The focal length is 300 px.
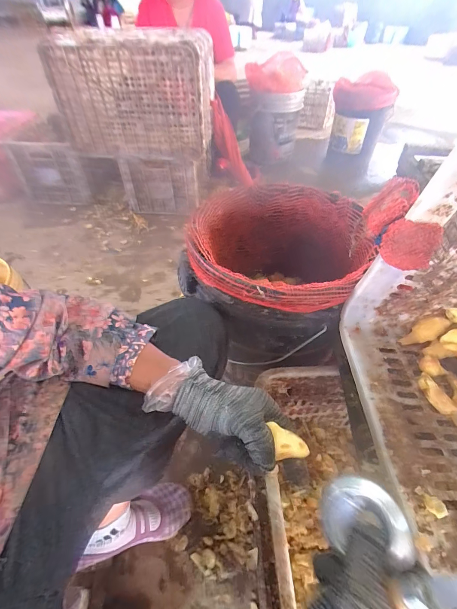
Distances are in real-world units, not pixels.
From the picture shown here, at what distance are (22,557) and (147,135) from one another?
121.5 centimetres

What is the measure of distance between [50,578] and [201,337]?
27.6 cm

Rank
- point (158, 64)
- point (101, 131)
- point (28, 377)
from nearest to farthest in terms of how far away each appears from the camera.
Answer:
point (28, 377) → point (158, 64) → point (101, 131)

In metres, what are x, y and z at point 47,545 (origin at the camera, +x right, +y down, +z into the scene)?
(-0.165, 0.220, 0.270)

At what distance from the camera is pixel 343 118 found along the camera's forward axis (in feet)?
5.23

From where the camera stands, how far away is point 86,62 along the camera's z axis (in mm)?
960

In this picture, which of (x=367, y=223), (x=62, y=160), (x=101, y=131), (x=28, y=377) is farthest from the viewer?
(x=62, y=160)

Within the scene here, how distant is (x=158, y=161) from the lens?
3.893 ft

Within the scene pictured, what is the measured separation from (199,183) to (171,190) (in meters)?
0.14

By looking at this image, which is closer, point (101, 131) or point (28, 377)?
point (28, 377)

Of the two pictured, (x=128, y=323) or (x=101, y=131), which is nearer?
(x=128, y=323)

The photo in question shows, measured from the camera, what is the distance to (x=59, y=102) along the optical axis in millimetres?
1083

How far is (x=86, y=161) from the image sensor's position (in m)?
1.27

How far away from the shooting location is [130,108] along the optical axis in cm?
105.6

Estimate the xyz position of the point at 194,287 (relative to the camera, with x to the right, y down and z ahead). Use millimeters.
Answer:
(-59, -30, 516)

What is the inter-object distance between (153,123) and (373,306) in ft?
3.46

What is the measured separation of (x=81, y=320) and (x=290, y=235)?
514mm

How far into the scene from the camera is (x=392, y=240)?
0.34 m

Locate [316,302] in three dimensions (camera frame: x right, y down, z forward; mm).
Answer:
(125, -2, 417)

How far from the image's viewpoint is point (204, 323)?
0.43 m

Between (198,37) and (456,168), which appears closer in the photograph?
(456,168)

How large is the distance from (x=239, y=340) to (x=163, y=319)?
0.16 metres

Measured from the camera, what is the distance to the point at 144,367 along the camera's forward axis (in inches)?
12.93
